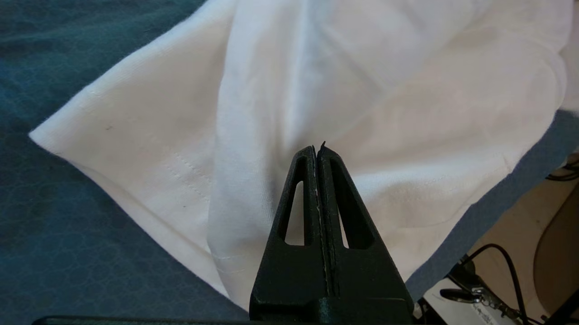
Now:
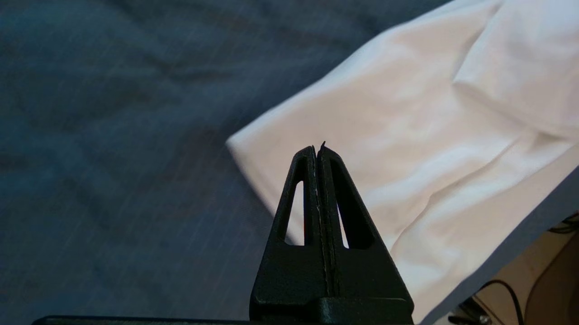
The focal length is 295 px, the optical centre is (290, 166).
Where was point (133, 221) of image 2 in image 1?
out of view
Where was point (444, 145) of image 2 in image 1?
[363, 103]
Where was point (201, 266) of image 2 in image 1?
[42, 307]
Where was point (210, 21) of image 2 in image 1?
out of view
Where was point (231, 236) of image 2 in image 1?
[87, 260]
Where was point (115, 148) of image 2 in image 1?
out of view
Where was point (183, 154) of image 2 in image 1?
out of view
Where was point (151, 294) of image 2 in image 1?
out of view
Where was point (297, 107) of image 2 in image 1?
[131, 79]
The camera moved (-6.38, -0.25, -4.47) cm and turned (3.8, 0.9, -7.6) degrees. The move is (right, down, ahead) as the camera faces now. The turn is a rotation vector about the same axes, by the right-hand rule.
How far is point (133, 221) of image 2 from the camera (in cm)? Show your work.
In image 1: out of view, so can't triangulate
Depth ~ 15.2 cm
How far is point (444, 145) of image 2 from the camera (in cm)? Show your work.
In image 1: (363, 103)
Lens distortion: small
With the camera's turn undone = (363, 103) rotated by (-3.8, -0.9, 7.6) degrees = (364, 133)
Shift in x = 364 - 444 = -80 px
Pixels from centre = 364 - 290 = 74 px
Depth = (focal length * move right - pixels from centre * move ahead) / shift = (295 * (-6.38) - 74 * (-4.47)) / (-80) = (-1882.1 - (-330.78)) / (-80) = -1551.32 / (-80) = 19.4 cm
